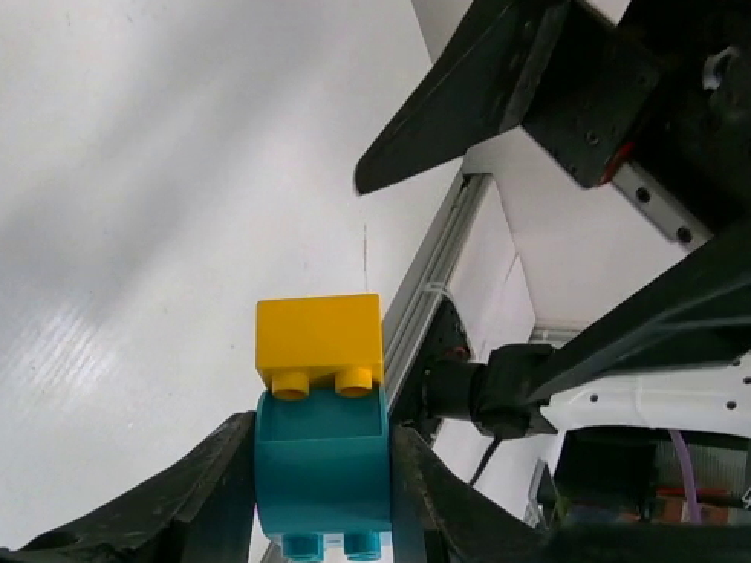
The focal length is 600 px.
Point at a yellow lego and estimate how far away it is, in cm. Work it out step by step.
Location: (314, 343)
Edges: (258, 351), (381, 344)
Size in pixels = sqrt((381 - 258)^2 + (351 - 344)^2) = 123 px
Physical size ≈ 3.0 cm
Distance from the camera = focal length * physical size / size in pixels = 600 * 3.0 / 123 = 14.6 cm
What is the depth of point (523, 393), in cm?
55.0
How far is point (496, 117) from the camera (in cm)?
21.5
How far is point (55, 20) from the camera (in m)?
0.30
